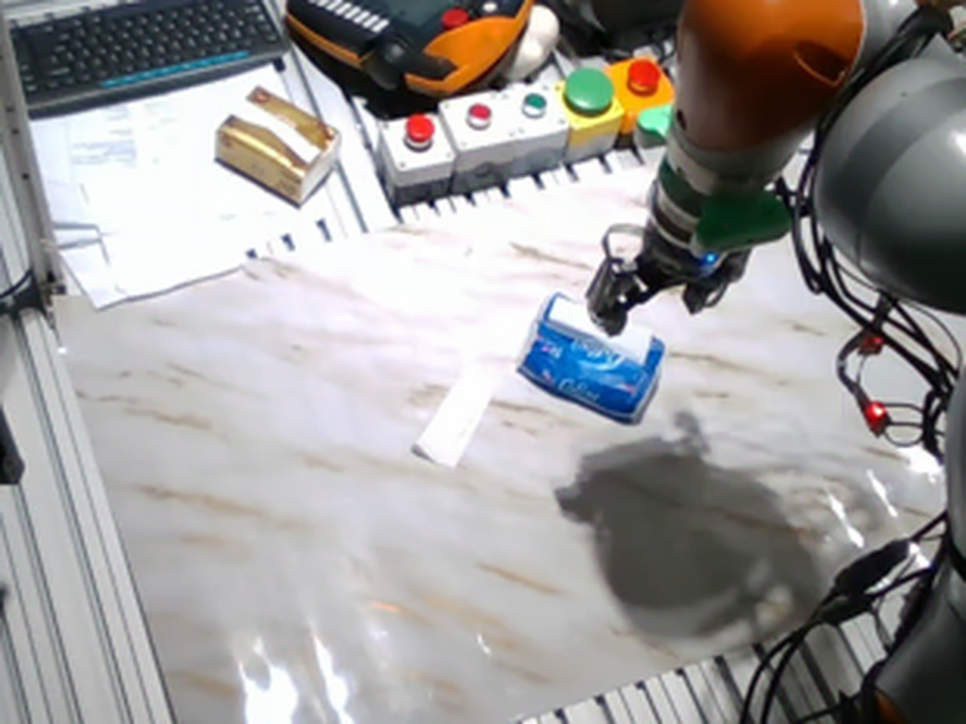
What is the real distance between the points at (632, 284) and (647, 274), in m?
0.031
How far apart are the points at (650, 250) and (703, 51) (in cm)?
25.2
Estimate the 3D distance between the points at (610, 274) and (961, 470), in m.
0.516
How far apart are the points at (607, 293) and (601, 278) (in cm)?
1.6
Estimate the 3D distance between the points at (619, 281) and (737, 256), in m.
0.120
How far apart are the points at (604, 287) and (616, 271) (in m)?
0.024
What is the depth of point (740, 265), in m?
1.285
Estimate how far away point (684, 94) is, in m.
1.042
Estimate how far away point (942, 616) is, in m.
0.897
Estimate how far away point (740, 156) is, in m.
1.056
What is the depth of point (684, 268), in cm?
121.1
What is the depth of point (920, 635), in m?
0.925
